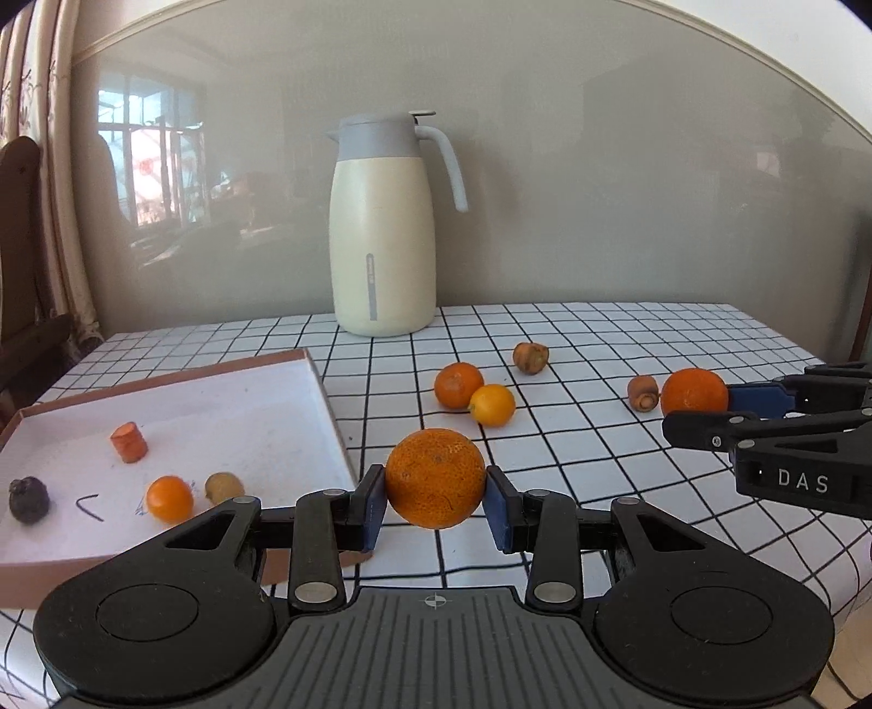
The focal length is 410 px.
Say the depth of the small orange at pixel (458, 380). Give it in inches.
I'd estimate 13.2 inches.
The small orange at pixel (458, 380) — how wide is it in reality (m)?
0.033 meters or so.
